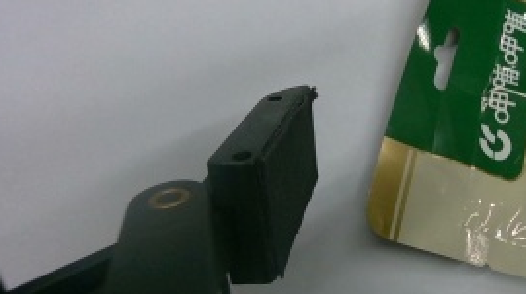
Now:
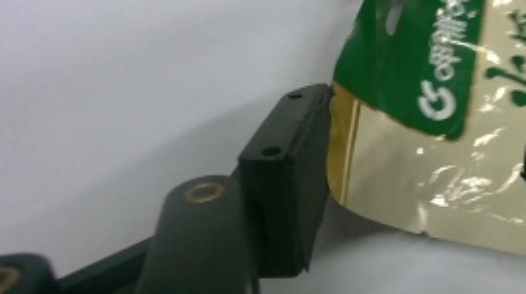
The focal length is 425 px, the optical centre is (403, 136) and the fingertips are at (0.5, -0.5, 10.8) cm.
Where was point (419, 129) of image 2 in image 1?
[477, 169]
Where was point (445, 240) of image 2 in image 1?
[503, 274]
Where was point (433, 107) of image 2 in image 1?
[492, 148]
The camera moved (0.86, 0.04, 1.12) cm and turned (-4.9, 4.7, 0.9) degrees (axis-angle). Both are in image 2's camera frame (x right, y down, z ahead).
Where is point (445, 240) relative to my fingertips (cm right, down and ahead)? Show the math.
Match in image 1: (503, 274)
Lens distortion: small
Corrected for the turn = (503, 274) rotated by (4.9, -4.7, -0.9) degrees = (467, 232)
Parallax in x = 467 − 445 = 22 px
Pixels from centre = 467 − 403 = 64 px
Depth = (focal length × move right − pixels from centre × move ahead) ÷ parallax = (425 × 0.86 − 64 × 1.12) ÷ 22 = (365.5 − 71.68) ÷ 22 = 293.82 ÷ 22 = 13.4 cm
Right of the camera = (x − centre x) × depth ÷ focal length = (445 − 403) × 13.4 ÷ 425 = 1.3 cm
Down from the camera = (y − centre y) × depth ÷ focal length = (240 − 136) × 13.4 ÷ 425 = 3.3 cm
Offset = (right, down, depth) − fingertips = (1.3, 3.3, 13.4) − (0.5, -0.5, 10.8) = (0.8, 3.8, 2.6) cm
Between the fingers? no
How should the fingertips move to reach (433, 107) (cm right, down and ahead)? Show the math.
Match in image 1: (492, 148)
Lens distortion: small
Corrected for the turn = (492, 148) rotated by (4.9, -4.7, -0.9) degrees = (456, 111)
Parallax in x = 456 − 433 = 23 px
Pixels from centre = 456 − 403 = 53 px
Depth = (focal length × move right − pixels from centre × move ahead) ÷ parallax = (425 × 0.86 − 53 × 1.12) ÷ 23 = (365.5 − 59.36) ÷ 23 = 306.14 ÷ 23 = 13.3 cm
Right of the camera = (x − centre x) × depth ÷ focal length = (433 − 403) × 13.3 ÷ 425 = 0.9 cm
Down from the camera = (y − centre y) × depth ÷ focal length = (107 − 136) × 13.3 ÷ 425 = -0.9 cm
Offset = (right, down, depth) − fingertips = (0.9, -0.9, 13.3) − (0.5, -0.5, 10.8) = (0.4, -0.4, 2.5) cm
Between the fingers? no
